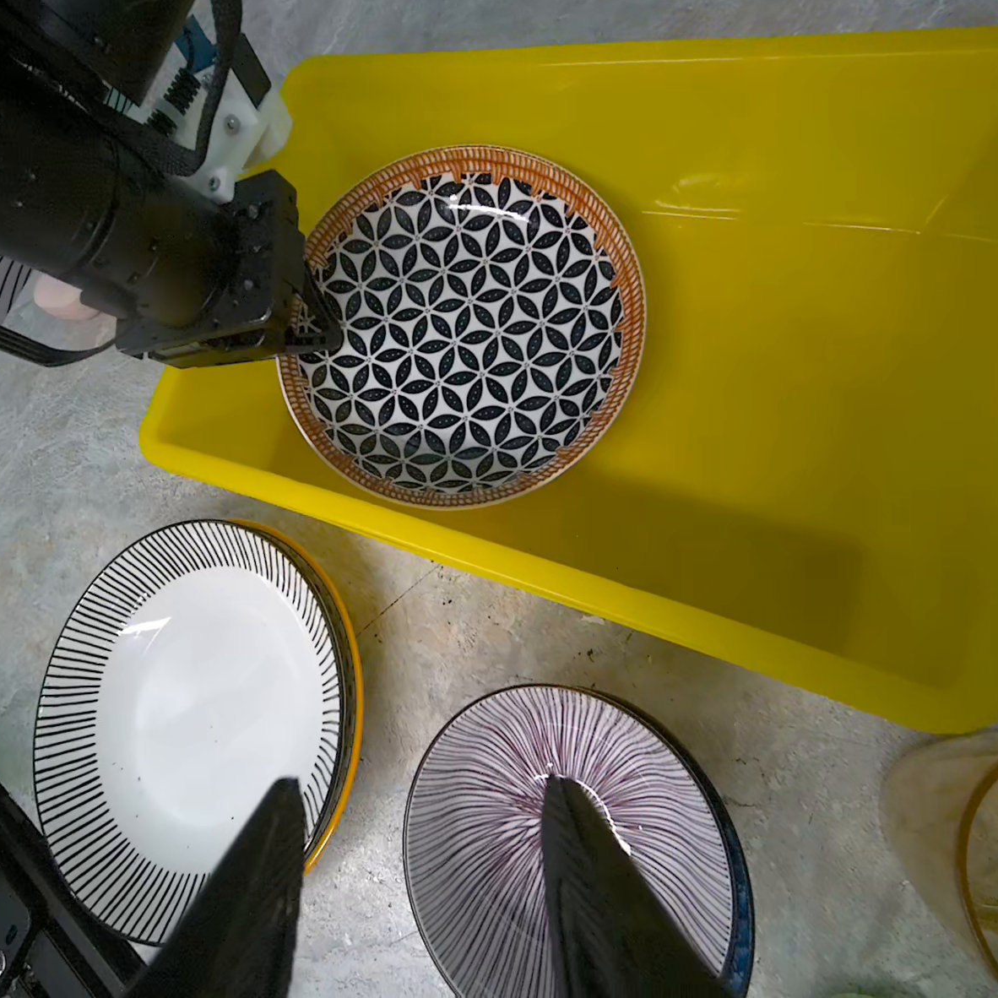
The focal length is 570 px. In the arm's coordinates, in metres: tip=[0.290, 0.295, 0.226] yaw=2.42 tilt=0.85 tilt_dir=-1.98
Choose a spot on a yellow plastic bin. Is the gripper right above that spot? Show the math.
Yellow plastic bin: pixel (793, 517)
Where the gripper would land: (541, 737)
Error right in the image ≈ 0.121 m
Error up in the image ≈ 0.091 m
Image right, in the arm's axes = (cos(yaw), sin(yaw)) = (cos(2.42), sin(2.42)) = (-0.751, 0.661)
Image up, in the arm's axes = (-sin(yaw), cos(yaw)) = (-0.661, -0.751)
Move = error right × image right + error up × image up = 0.121 × (-0.751, 0.661) + 0.091 × (-0.661, -0.751) = (-0.151, 0.012) m
Target = tip + move = (0.290, 0.295) + (-0.151, 0.012) = (0.139, 0.307) m
Length of the move = √((-0.151)² + 0.012²) = 0.151 m
Lined up (within 0.02 m)? 0.151 ≥ 0.02, so no
